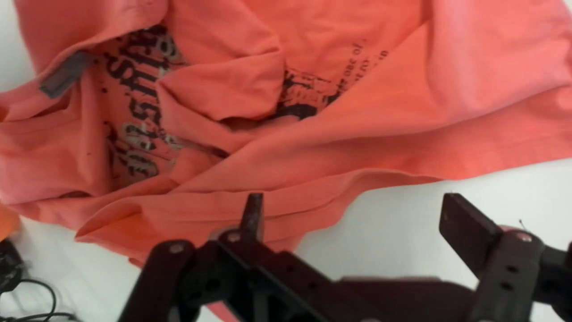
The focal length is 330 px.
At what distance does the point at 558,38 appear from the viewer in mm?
196

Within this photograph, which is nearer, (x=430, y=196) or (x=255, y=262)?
(x=255, y=262)

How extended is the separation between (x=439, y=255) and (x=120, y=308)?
14.49 inches

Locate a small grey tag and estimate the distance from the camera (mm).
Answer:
(66, 75), 244 mm

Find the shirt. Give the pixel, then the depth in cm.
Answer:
(380,134), 21.7 cm

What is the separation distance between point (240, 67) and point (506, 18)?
0.549 feet

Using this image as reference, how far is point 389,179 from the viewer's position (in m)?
0.244

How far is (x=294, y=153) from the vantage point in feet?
0.766

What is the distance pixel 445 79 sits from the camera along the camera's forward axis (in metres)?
0.198

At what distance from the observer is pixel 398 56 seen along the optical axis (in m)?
0.204

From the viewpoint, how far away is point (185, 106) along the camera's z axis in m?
0.251

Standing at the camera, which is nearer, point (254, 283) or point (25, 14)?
point (254, 283)

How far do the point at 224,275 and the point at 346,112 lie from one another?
0.463 feet

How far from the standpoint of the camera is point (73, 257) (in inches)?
14.99

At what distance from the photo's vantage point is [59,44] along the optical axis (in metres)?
0.225

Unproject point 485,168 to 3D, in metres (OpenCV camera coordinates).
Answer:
(0.143, 0.005, 0.238)

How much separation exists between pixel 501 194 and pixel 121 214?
319 mm

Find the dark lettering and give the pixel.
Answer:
[136, 85]

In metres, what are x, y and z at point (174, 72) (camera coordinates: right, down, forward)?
(-0.082, -0.066, 0.239)

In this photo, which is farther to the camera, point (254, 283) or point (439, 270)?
point (439, 270)
